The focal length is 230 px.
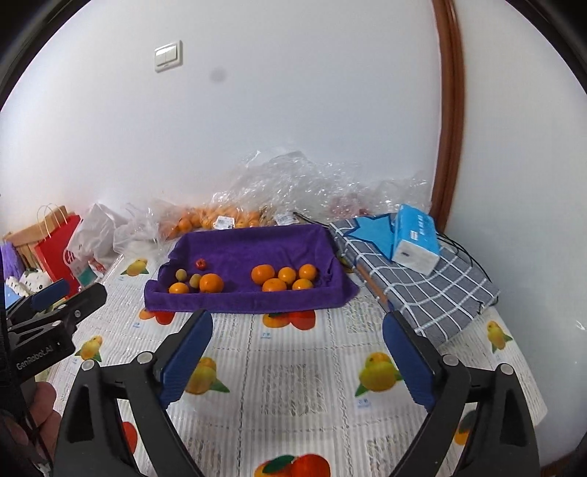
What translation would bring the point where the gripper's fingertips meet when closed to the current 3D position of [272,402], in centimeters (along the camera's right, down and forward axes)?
(-3.2, 15.0, 10.0)

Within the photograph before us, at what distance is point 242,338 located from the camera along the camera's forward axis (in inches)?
12.39

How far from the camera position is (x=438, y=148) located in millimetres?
547

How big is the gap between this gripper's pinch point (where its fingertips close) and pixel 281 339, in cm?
20.9

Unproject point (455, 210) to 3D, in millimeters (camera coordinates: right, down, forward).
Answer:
(491, -124, 573)

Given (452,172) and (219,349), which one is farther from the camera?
(452,172)

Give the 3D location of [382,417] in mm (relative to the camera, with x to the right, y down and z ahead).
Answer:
(102, 202, 202)

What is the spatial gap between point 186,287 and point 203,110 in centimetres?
46.2

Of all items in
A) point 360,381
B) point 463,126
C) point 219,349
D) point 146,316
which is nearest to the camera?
point 360,381

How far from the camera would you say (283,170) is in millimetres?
577

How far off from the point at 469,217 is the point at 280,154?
1.881 feet

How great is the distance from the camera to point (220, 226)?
1.820 feet

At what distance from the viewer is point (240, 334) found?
0.32m

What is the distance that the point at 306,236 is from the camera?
50.1 cm

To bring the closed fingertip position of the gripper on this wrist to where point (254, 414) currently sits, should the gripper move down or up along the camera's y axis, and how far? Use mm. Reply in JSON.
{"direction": "down", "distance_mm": 161}

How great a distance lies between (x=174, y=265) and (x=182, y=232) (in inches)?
7.12

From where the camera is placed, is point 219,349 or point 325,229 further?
point 325,229

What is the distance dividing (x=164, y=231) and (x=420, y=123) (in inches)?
30.12

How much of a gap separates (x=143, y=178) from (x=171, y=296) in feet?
1.58

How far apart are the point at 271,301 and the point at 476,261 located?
0.58 m

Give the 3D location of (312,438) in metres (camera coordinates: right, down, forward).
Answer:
(0.017, 0.213, 0.190)

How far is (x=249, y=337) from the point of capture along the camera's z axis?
0.32 metres

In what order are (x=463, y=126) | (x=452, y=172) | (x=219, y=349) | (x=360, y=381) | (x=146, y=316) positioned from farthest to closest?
1. (x=452, y=172)
2. (x=463, y=126)
3. (x=146, y=316)
4. (x=219, y=349)
5. (x=360, y=381)

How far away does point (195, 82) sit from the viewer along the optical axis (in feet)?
1.44

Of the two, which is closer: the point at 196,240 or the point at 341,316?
the point at 341,316

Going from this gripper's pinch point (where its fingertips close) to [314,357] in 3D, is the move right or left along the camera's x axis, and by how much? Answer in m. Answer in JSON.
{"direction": "right", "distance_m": 0.023}

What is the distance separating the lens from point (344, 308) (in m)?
0.36
